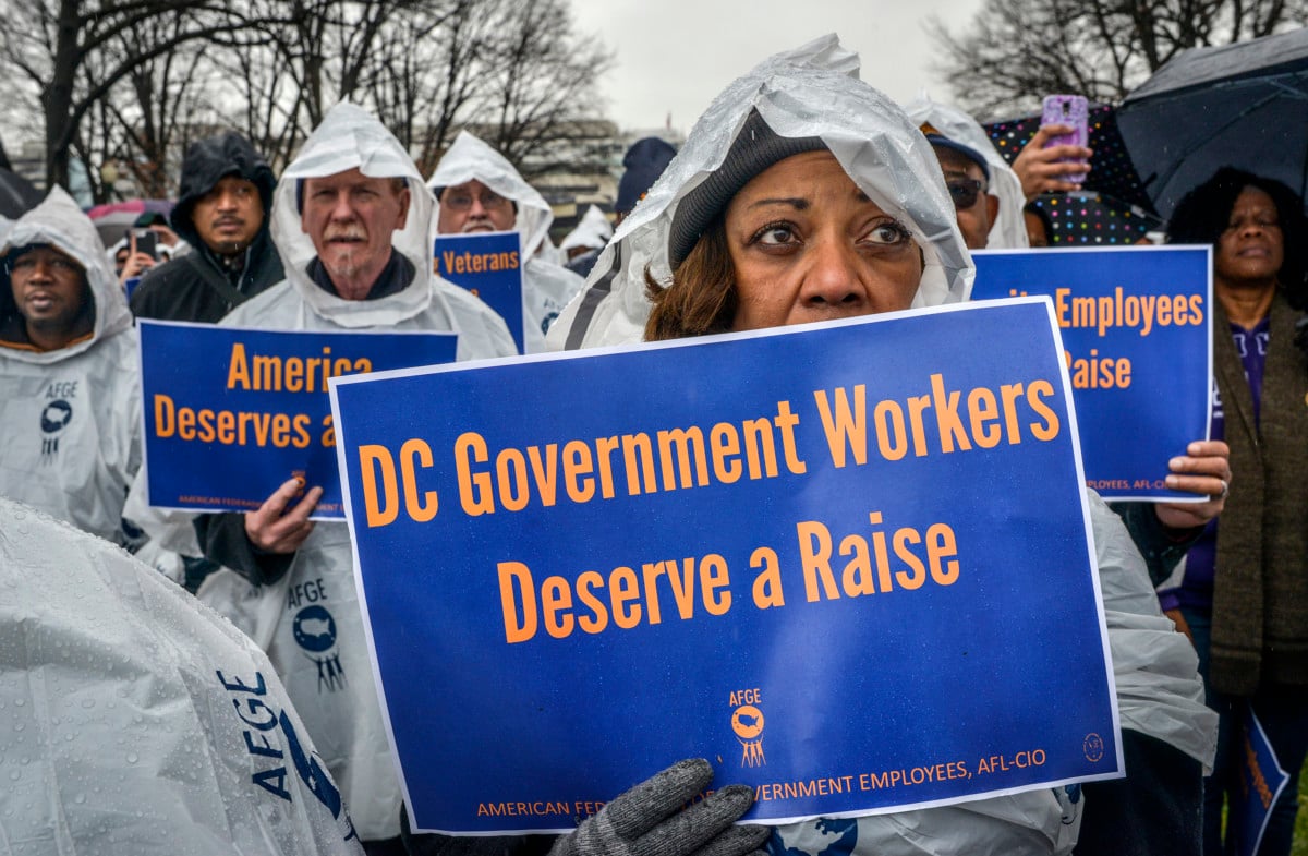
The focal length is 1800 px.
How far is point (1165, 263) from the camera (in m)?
1.913
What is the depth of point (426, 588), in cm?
131.4
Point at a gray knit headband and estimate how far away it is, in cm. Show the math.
Location: (731, 181)
Endpoints: (667, 243), (815, 136)
Span in the image = √((815 - 667)² + (243 - 136)²) = 183 px
Physical span ≈ 15.0 cm
Depth = focal length × physical span / span in the image = 1800 × 15.0 / 183 = 147.5 cm
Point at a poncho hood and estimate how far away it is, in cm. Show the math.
Location: (789, 112)
Endpoints: (549, 337), (918, 132)
Span in the image = √((918 - 549)² + (337 - 132)²) = 422 px
Physical span ≈ 34.0 cm
Depth = focal length × physical span / span in the image = 1800 × 34.0 / 422 = 145.0 cm
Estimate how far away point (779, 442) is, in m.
1.330
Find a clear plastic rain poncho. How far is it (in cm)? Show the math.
Location: (327, 554)
Endpoints: (359, 109), (359, 831)
Span in the image = 831 - 109 = 722 px
Physical span ≈ 84.2 cm
Depth = focal length × physical span / span in the image = 1800 × 84.2 / 722 = 209.9 cm
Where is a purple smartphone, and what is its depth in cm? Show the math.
Location: (1067, 117)
Endpoints: (1062, 96), (1080, 182)
Span in the image = √((1080 - 1062)² + (182 - 96)²) = 88 px
Physical span ≈ 11.5 cm
Depth = focal length × physical span / span in the image = 1800 × 11.5 / 88 = 235.2 cm
